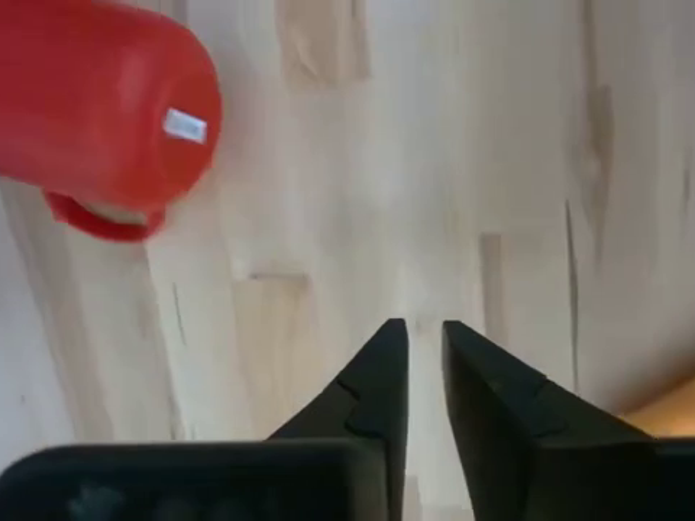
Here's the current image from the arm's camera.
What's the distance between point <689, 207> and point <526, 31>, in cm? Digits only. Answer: 11.5
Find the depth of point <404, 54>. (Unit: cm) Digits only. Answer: 22.3
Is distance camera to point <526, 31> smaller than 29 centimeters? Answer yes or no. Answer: yes
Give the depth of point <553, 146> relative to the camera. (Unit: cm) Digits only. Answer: 21.8
